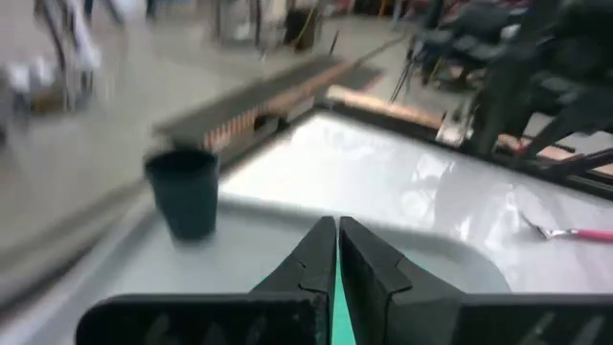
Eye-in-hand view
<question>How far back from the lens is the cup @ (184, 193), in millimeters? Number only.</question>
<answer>331</answer>
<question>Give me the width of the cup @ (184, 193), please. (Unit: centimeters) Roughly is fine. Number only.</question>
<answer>7</answer>
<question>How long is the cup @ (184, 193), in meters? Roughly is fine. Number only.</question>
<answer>0.12</answer>
